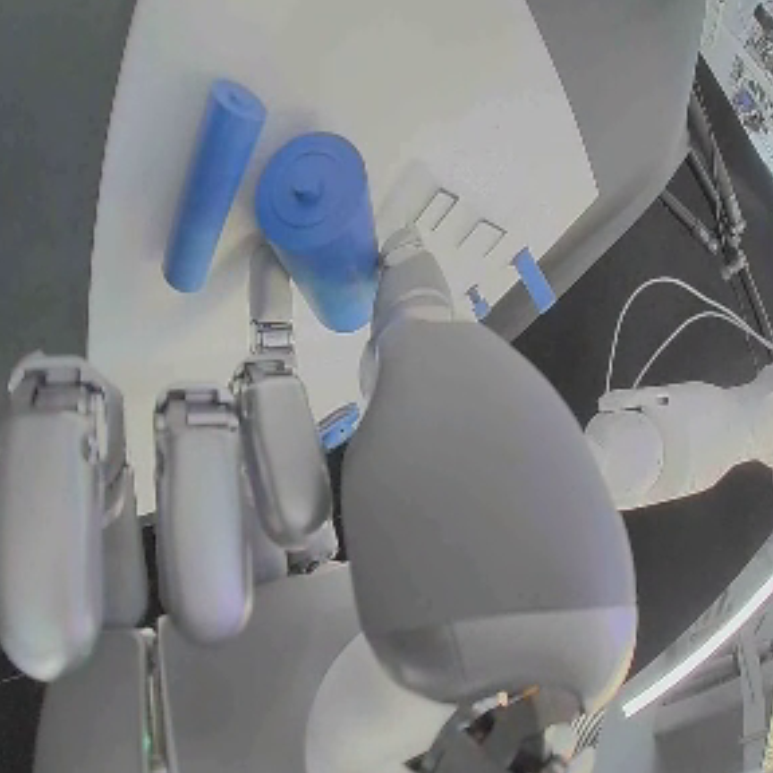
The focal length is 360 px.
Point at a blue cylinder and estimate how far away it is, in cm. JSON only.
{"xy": [234, 116], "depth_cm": 7.0}
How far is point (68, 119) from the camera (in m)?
0.064
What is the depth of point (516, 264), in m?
0.263
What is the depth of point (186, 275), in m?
0.096
